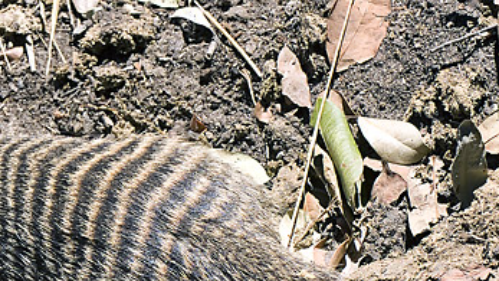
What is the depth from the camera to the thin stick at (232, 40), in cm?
397.9
